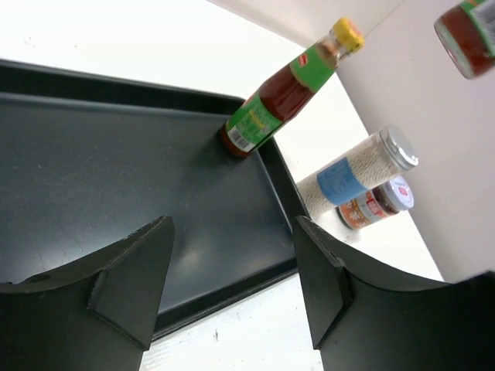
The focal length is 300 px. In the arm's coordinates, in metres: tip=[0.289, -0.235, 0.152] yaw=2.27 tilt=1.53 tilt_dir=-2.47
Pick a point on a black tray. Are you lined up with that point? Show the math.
Black tray: pixel (93, 178)
Where the gripper would land if lowered vertically: (131, 293)
Error right in the image: about -0.055 m
Error up in the image: about 0.088 m
Image right, in the arm's axes = (cos(yaw), sin(yaw)) = (cos(2.27), sin(2.27)) = (-0.644, 0.765)
Image up, in the arm's axes = (-sin(yaw), cos(yaw)) = (-0.765, -0.644)
Move = error right * image right + error up * image up = -0.055 * (-0.644, 0.765) + 0.088 * (-0.765, -0.644) = (-0.032, -0.099) m
Goal = tip + move = (0.289, -0.235) + (-0.032, -0.099) = (0.257, -0.334) m
Distance to move = sqrt((-0.032)^2 + (-0.099)^2) = 0.104 m
Lined up (within 0.02 m)? 0.104 >= 0.02, so no
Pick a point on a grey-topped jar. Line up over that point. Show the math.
Grey-topped jar: pixel (360, 175)
Where the gripper would land if lowered vertically: (131, 293)
Error right in the image: about 0.207 m
Error up in the image: about 0.155 m
Image right, in the arm's axes = (cos(yaw), sin(yaw)) = (cos(2.27), sin(2.27)) = (-0.644, 0.765)
Image up, in the arm's axes = (-sin(yaw), cos(yaw)) = (-0.765, -0.644)
Move = error right * image right + error up * image up = 0.207 * (-0.644, 0.765) + 0.155 * (-0.765, -0.644) = (-0.252, 0.059) m
Goal = tip + move = (0.289, -0.235) + (-0.252, 0.059) = (0.037, -0.176) m
Distance to move = sqrt((-0.252)^2 + 0.059^2) = 0.259 m
Lined up before the move (within 0.02 m)? 0.259 >= 0.02, so no
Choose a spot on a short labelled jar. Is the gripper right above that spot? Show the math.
Short labelled jar: pixel (379, 205)
Where the gripper would land if lowered vertically: (131, 293)
Error right in the image: about 0.297 m
Error up in the image: about 0.164 m
Image right, in the arm's axes = (cos(yaw), sin(yaw)) = (cos(2.27), sin(2.27)) = (-0.644, 0.765)
Image up, in the arm's axes = (-sin(yaw), cos(yaw)) = (-0.765, -0.644)
Move = error right * image right + error up * image up = 0.297 * (-0.644, 0.765) + 0.164 * (-0.765, -0.644) = (-0.317, 0.122) m
Goal = tip + move = (0.289, -0.235) + (-0.317, 0.122) = (-0.028, -0.113) m
Distance to move = sqrt((-0.317)^2 + 0.122^2) = 0.340 m
Lined up (within 0.02 m)? 0.340 >= 0.02, so no
